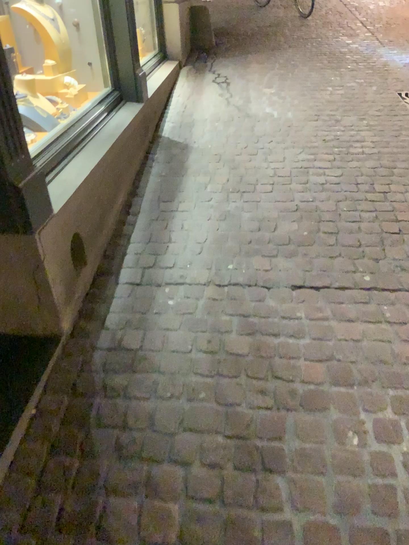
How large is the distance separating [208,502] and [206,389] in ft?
1.26

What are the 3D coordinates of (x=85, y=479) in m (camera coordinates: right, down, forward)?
(-0.34, 0.61, 1.31)

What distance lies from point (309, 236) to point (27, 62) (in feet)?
7.41

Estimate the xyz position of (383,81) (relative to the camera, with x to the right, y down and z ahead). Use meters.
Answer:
(1.71, -1.76, 4.31)

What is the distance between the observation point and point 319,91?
4.11 meters

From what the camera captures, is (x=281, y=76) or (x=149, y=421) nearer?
(x=149, y=421)

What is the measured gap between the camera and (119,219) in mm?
2512

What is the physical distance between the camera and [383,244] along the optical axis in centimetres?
218

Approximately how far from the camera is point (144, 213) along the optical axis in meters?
2.54

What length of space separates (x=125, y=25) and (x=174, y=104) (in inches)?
40.1

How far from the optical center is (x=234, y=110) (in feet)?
12.4

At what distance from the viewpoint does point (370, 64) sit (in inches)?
188

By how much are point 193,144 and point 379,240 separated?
158 centimetres

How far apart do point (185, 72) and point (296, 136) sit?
206 centimetres

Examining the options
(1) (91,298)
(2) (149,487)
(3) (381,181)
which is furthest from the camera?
(3) (381,181)

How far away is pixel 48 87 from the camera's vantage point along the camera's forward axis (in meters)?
2.86

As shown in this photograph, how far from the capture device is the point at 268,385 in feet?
5.10

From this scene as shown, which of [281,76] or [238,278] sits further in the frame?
[281,76]

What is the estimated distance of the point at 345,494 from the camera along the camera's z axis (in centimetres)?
124

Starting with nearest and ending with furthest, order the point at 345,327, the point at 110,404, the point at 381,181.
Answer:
1. the point at 110,404
2. the point at 345,327
3. the point at 381,181

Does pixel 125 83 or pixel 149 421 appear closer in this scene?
pixel 149 421

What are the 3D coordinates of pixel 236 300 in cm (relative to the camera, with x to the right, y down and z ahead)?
(14, 14, 192)

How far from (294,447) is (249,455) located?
138 millimetres
